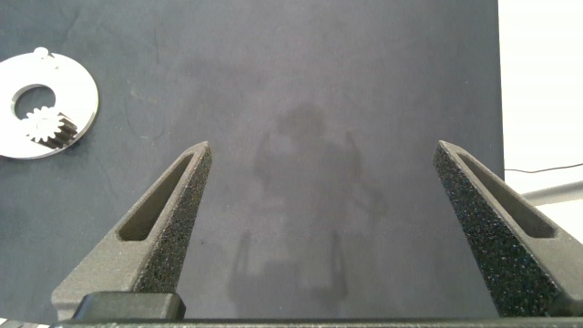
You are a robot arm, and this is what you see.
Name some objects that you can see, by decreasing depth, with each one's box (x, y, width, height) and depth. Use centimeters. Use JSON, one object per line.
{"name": "silver metal ring", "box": [0, 47, 98, 112], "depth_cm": 36.0}
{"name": "small white gear", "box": [23, 107, 54, 42], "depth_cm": 31.6}

